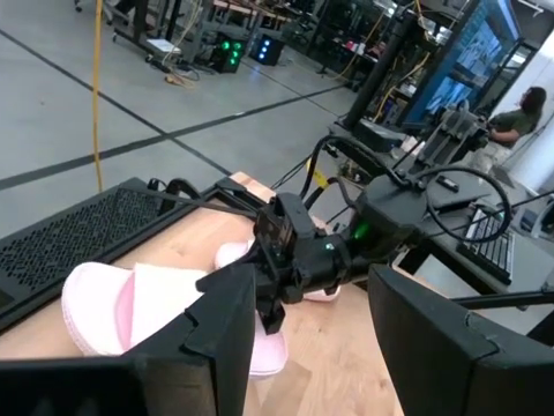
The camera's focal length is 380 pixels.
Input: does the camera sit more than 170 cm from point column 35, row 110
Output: Yes.
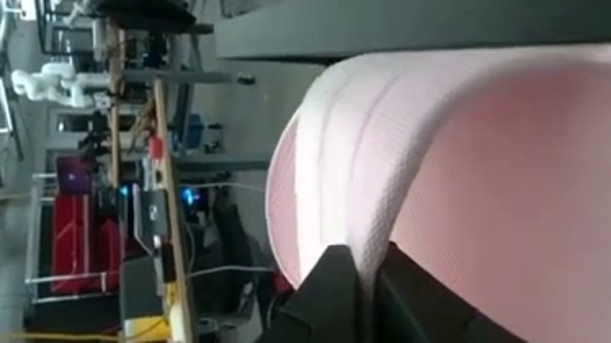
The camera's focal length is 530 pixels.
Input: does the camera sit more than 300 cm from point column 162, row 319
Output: No.
